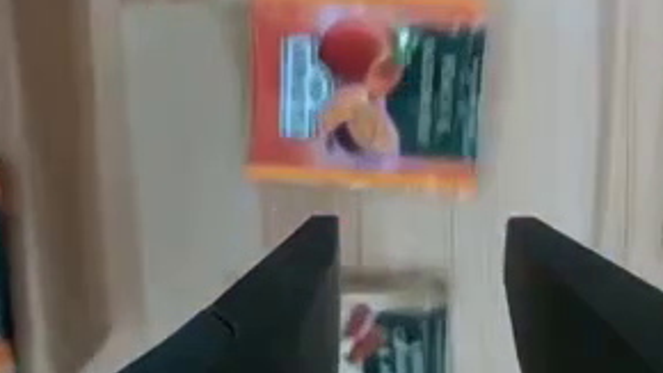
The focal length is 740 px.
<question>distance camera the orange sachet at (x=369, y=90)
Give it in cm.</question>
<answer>About 23.7 centimeters</answer>
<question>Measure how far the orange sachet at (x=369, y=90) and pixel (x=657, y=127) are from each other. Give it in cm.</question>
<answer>About 9.1 centimeters</answer>
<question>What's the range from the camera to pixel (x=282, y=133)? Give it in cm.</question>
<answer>About 24.5 centimeters</answer>
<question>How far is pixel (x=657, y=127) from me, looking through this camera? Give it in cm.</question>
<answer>About 23.0 centimeters</answer>
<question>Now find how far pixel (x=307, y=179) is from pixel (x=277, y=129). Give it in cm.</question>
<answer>About 1.9 centimeters</answer>
